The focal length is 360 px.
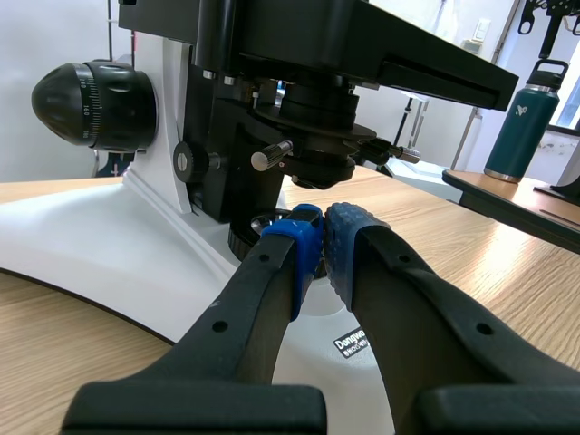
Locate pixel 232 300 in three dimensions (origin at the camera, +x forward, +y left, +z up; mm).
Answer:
(79, 13, -17)

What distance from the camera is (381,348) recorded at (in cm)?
9.9

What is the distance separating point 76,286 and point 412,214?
18.12 inches

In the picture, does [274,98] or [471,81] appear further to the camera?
[274,98]

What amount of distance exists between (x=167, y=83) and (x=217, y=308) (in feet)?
0.547

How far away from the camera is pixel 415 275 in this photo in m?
0.086

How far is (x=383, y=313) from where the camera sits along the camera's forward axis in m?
0.097

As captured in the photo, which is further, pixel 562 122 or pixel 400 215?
pixel 562 122

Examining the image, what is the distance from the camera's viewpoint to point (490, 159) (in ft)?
3.198

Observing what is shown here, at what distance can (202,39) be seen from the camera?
0.338 feet

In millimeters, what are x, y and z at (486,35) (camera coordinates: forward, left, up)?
(2581, -1413, 1380)

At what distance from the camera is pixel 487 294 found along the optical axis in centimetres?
35.8

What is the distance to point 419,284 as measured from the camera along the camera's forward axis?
82mm

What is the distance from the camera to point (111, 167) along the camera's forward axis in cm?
120.9

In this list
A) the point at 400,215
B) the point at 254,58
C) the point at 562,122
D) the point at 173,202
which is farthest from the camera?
the point at 562,122

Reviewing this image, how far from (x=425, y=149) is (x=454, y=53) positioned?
258.6 cm

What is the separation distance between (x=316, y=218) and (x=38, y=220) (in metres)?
0.192

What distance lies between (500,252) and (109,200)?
0.466 meters

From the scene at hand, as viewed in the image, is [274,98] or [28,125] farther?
[28,125]

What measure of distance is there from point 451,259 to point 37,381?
40.1 centimetres

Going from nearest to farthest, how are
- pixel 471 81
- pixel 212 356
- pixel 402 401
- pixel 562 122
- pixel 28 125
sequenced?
1. pixel 212 356
2. pixel 402 401
3. pixel 471 81
4. pixel 28 125
5. pixel 562 122

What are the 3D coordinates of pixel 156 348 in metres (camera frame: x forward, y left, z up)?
(0.213, 0.082, -0.075)

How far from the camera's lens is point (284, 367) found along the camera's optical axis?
0.515 ft
